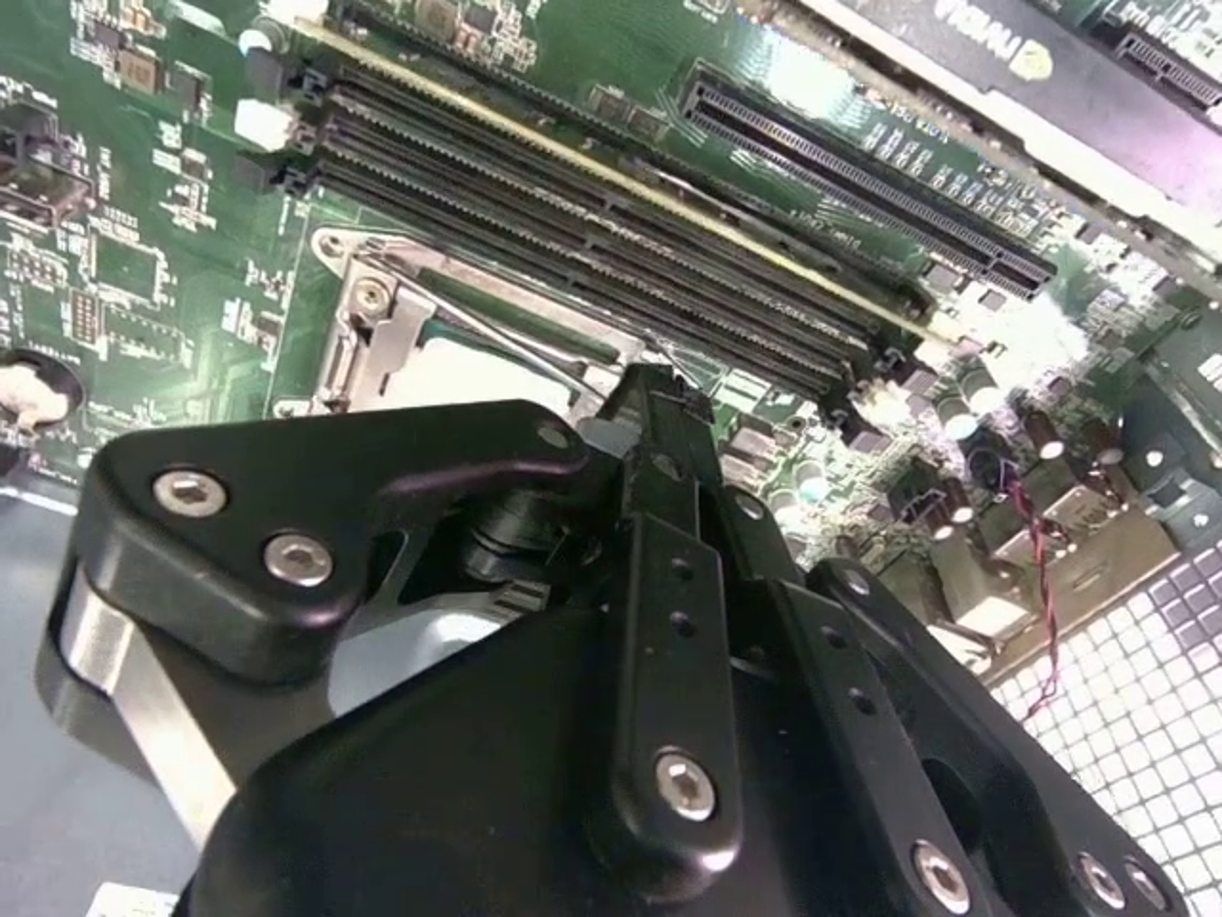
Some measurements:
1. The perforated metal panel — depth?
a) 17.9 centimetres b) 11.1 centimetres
a)
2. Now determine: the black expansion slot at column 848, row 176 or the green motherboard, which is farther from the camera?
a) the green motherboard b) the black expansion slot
a)
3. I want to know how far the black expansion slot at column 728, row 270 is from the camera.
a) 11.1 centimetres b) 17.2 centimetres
b)
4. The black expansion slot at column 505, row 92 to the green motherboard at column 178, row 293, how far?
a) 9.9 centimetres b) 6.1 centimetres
a)
